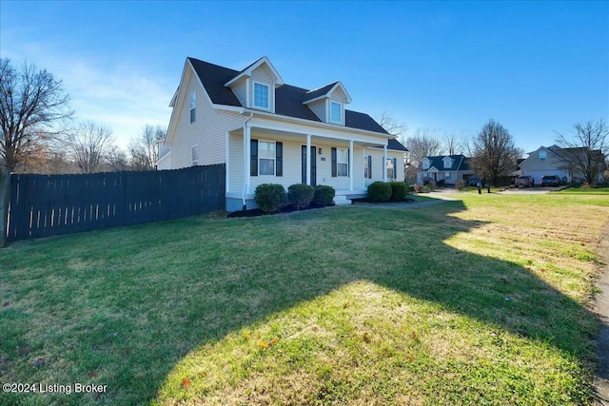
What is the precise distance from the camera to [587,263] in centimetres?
514

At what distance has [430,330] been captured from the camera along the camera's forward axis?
2859 millimetres

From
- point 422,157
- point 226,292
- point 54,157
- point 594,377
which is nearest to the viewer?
point 594,377

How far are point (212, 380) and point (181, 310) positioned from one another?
1.44 metres

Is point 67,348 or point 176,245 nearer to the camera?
point 67,348

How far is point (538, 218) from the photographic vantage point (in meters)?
10.3

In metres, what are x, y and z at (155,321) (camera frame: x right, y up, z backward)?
(-1.63, -1.30, -3.17)

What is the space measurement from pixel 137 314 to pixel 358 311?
256 cm

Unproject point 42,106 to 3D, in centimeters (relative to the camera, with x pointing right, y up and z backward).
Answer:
(-2238, 828, -2466)

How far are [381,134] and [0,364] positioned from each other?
17.1 m

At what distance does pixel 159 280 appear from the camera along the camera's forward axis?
4402mm

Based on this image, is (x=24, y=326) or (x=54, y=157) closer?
(x=24, y=326)

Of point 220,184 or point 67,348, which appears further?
point 220,184

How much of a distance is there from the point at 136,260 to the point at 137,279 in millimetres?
1173

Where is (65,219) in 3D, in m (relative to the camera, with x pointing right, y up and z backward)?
(-7.27, -0.49, -8.77)

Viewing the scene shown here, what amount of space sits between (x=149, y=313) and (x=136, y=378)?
123cm

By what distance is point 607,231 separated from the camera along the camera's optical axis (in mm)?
8219

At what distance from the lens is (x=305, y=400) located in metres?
2.00

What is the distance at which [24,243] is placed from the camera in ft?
24.9

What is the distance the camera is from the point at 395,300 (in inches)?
139

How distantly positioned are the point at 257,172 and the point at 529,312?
38.1 ft

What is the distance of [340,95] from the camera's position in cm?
1648

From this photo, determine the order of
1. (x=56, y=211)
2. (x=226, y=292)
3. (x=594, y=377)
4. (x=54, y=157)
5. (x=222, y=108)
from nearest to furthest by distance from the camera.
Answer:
1. (x=594, y=377)
2. (x=226, y=292)
3. (x=56, y=211)
4. (x=222, y=108)
5. (x=54, y=157)
